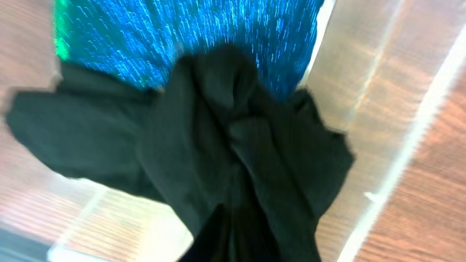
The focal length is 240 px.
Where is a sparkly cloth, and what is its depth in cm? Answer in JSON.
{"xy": [125, 37], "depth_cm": 20.4}
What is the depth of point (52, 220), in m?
0.297
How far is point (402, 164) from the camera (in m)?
0.240
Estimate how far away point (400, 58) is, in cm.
21.0
